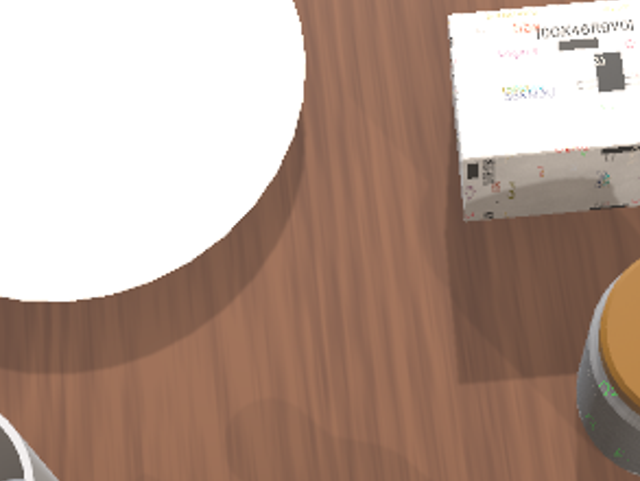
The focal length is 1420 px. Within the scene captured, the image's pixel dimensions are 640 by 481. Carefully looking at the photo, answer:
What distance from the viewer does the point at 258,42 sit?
642mm

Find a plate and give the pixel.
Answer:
(73,88)

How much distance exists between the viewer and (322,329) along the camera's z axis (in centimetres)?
61.1

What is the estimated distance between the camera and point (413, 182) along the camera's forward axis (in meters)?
0.628

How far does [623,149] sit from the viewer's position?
55.0 centimetres

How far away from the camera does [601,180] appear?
580mm

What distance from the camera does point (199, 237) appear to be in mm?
607
